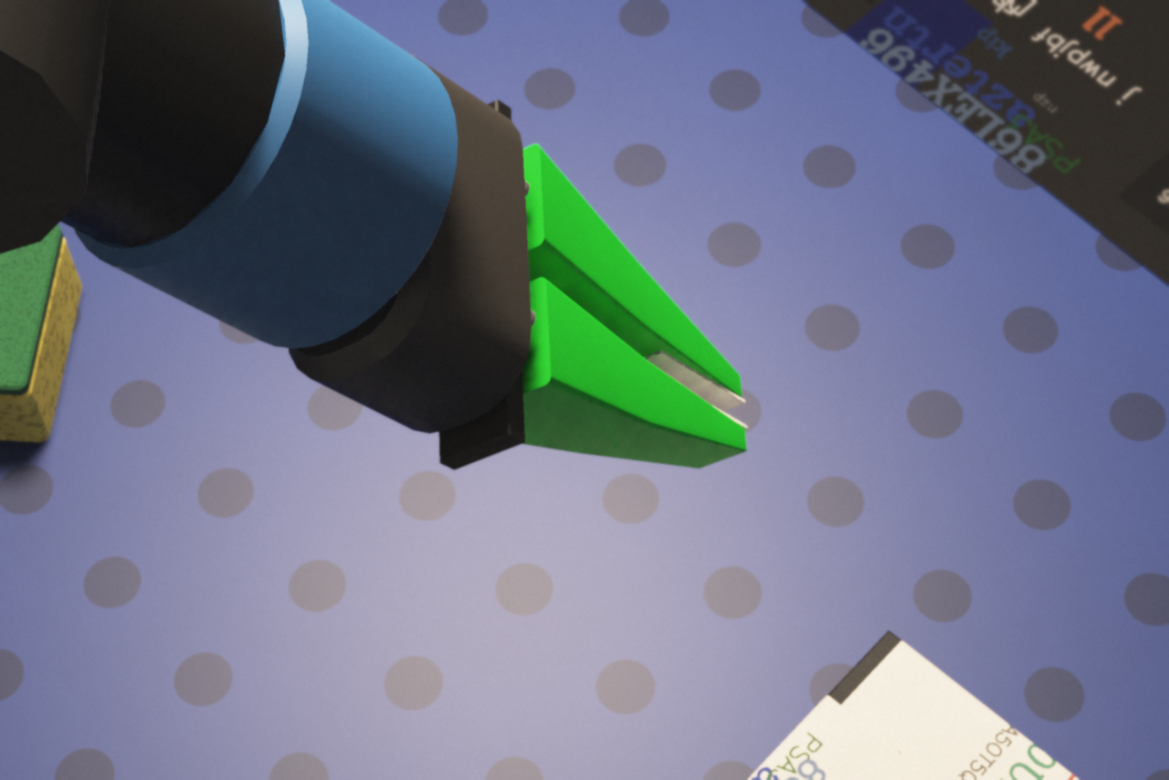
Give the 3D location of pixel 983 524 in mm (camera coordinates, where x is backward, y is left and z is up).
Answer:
(-899, -142, -48)

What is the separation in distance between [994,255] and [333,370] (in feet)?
1.555

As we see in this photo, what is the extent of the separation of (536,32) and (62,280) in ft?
0.721

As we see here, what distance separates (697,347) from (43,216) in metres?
0.218

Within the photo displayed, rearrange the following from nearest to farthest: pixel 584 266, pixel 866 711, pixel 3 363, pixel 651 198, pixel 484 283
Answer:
pixel 484 283
pixel 584 266
pixel 866 711
pixel 3 363
pixel 651 198

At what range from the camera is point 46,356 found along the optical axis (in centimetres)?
91.7

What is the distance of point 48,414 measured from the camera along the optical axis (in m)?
0.925

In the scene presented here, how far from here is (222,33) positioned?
479 mm

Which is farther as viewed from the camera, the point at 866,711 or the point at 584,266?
the point at 866,711

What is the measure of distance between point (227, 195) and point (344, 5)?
0.554 metres

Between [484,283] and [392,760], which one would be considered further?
[392,760]

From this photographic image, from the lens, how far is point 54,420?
36.75 inches

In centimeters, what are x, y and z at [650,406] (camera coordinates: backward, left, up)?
(-60.2, -1.6, -0.4)

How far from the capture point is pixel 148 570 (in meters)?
0.901

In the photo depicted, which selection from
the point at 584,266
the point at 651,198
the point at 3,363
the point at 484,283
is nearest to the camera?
the point at 484,283

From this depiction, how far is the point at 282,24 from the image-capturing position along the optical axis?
0.496 m

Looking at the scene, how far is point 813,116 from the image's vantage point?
993 millimetres

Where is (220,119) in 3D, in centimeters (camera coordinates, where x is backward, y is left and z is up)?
(-48.1, 6.9, 5.2)

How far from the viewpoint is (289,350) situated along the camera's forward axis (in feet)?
1.789

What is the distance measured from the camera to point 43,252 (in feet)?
3.026

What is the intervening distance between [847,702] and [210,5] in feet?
1.379

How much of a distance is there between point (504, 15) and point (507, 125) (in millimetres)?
460
